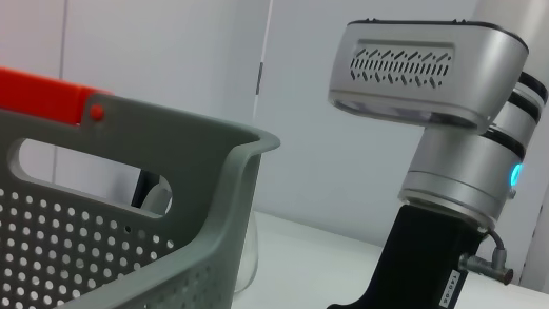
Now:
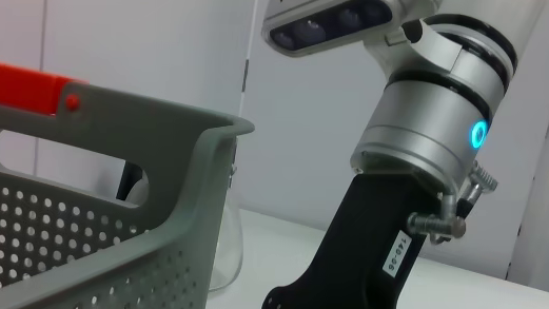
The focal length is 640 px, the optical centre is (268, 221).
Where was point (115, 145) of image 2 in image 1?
[140, 156]
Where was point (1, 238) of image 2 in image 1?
[24, 246]
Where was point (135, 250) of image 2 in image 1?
[168, 270]
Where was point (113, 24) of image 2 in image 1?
[131, 29]
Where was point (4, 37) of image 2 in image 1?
[26, 44]
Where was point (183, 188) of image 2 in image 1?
[212, 204]
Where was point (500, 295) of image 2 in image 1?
[514, 301]
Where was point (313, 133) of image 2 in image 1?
[327, 136]
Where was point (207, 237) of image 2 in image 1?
[232, 251]
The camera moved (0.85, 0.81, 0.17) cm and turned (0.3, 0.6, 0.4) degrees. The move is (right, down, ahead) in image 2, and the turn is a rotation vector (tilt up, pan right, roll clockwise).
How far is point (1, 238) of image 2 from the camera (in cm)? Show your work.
Match in image 1: (24, 246)
Lens distortion: small
Corrected for the turn = (24, 246) rotated by (-0.3, -0.6, -0.4) degrees = (16, 251)
Shift in x = 16 - 1 = 15 px
Pixels from centre = 16 - 268 = -252 px
Depth = (focal length * move right - pixels from centre * move ahead) / shift = (640 * 0.85 - (-252) * 0.17) / 15 = (544 - (-42.84)) / 15 = 586.84 / 15 = 39.1 cm
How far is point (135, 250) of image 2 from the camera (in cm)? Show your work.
Match in image 1: (168, 270)
Lens distortion: small
Corrected for the turn = (168, 270) rotated by (-0.3, -0.6, -0.4) degrees = (161, 274)
Shift in x = 161 - 135 = 26 px
Pixels from centre = 161 - 268 = -107 px
Depth = (focal length * move right - pixels from centre * move ahead) / shift = (640 * 0.85 - (-107) * 0.17) / 26 = (544 - (-18.19)) / 26 = 562.19 / 26 = 21.6 cm
